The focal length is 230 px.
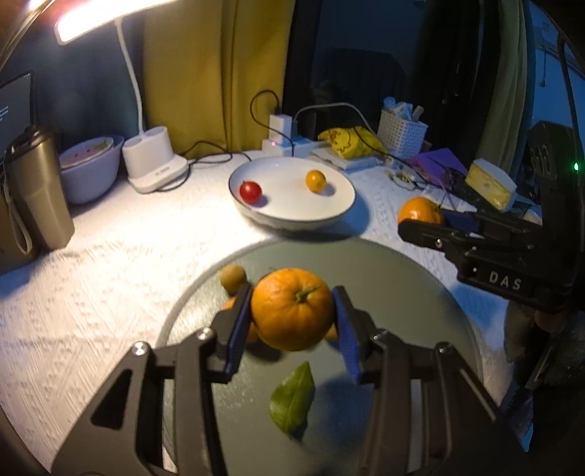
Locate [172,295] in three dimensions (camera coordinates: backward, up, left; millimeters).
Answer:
(-185, -55, 112)

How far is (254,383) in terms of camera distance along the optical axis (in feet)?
0.456

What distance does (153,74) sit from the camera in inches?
9.79

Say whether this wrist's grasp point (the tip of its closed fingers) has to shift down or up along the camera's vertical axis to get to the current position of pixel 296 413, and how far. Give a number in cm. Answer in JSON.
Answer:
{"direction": "down", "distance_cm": 8.6}

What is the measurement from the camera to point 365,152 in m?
0.424

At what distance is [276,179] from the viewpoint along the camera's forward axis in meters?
0.348

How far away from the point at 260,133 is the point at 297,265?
32.4 centimetres

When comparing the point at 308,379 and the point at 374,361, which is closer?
the point at 374,361

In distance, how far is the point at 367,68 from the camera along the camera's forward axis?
0.512 metres

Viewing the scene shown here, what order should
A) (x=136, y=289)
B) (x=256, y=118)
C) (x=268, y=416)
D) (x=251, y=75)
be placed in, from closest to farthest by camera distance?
(x=268, y=416)
(x=136, y=289)
(x=251, y=75)
(x=256, y=118)

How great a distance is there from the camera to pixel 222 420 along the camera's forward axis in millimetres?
113

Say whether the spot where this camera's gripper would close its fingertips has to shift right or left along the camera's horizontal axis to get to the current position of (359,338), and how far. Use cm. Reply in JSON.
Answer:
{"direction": "right", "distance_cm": 2.6}

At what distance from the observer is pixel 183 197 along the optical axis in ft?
0.988

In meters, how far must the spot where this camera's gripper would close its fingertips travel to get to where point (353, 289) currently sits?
0.106

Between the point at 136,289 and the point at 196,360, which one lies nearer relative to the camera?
the point at 196,360

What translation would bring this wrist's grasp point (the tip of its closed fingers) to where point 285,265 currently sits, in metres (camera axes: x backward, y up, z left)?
(-0.098, 0.005, 0.006)

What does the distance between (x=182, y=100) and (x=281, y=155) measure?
0.219m

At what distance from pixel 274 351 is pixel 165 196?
10.76 inches

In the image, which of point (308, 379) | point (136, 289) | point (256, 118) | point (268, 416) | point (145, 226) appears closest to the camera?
point (268, 416)

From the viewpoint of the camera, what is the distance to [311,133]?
449 millimetres

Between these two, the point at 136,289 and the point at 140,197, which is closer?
the point at 136,289

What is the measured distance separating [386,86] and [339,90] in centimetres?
22.2

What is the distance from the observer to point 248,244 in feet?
0.814

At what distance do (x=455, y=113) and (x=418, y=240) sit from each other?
1043mm

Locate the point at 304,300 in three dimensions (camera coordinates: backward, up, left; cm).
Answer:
(-10.0, -2.9, -0.6)

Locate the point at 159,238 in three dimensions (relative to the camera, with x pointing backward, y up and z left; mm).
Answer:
(-236, -2, 158)

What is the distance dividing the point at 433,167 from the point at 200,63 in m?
0.524
